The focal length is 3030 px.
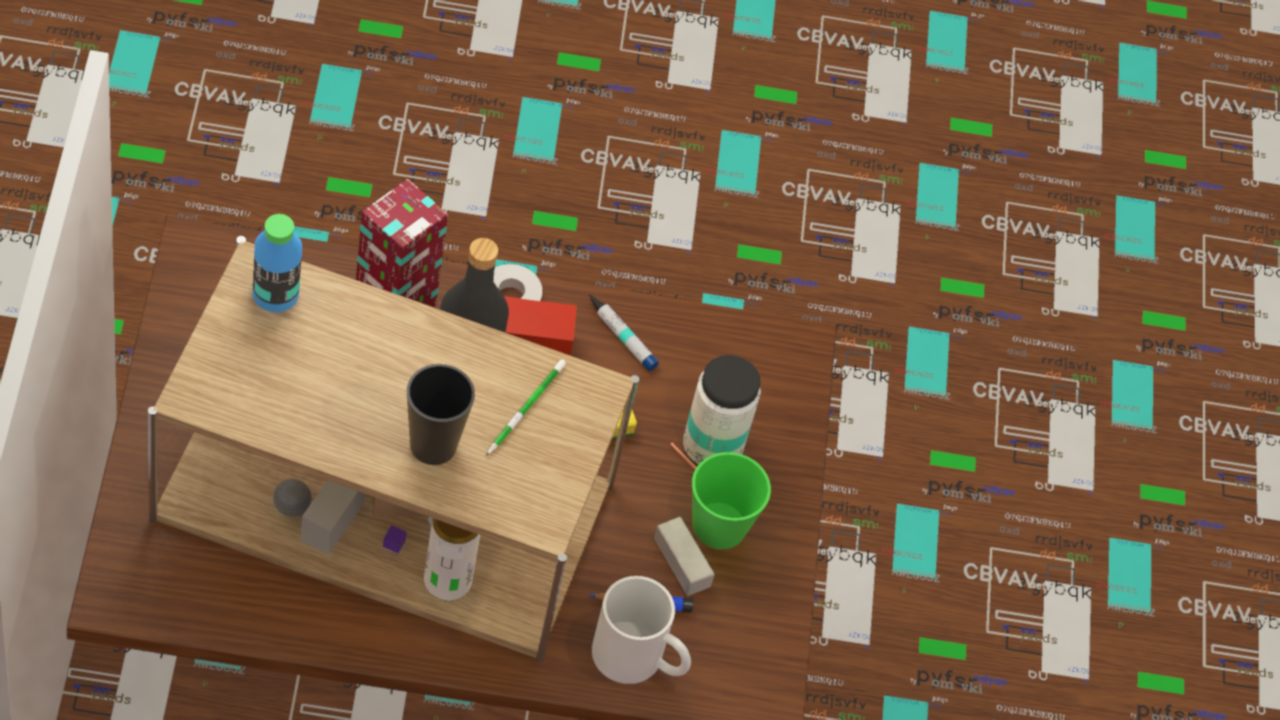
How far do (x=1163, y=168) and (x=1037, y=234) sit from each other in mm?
252

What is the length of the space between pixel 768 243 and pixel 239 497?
1276 mm

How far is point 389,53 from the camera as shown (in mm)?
4530

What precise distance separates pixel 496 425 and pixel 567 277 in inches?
45.34

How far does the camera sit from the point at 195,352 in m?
3.213

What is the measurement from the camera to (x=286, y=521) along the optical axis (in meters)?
3.359

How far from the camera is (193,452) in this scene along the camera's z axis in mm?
3392

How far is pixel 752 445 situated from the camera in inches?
138.25

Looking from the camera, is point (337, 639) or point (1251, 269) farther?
point (1251, 269)

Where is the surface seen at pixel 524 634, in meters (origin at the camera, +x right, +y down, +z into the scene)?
(-0.127, 0.301, 3.320)

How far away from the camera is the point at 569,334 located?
11.454 ft

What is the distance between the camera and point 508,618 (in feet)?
10.921

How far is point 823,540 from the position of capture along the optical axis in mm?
4161

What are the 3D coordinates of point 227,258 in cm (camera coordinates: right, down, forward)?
(-48.5, -11.9, 355.9)

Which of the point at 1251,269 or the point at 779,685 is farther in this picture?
the point at 1251,269

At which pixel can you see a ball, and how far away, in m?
(292, 497), 3.331 m

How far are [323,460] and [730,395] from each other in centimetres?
48.5

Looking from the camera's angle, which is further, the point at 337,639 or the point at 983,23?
the point at 983,23
